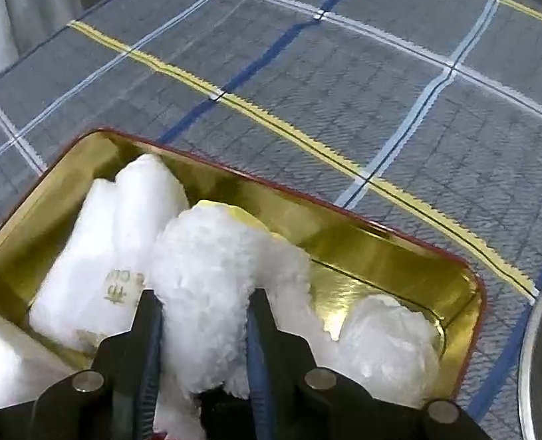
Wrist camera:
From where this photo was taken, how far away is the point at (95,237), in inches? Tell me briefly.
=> That's 5.9 inches.
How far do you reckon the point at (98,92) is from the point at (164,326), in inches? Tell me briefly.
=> Just about 8.5 inches.
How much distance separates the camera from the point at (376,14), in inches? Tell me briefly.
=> I'd estimate 10.4 inches.
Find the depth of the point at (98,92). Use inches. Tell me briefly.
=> I'd say 10.2 inches.
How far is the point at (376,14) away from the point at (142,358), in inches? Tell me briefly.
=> Straight line: 10.8 inches.
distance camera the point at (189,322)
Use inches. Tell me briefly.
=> It's roughly 4.1 inches from the lens.
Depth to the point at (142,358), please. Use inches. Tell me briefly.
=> The point at (142,358) sits about 3.3 inches away.
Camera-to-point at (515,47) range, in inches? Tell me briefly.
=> It's about 9.1 inches away.
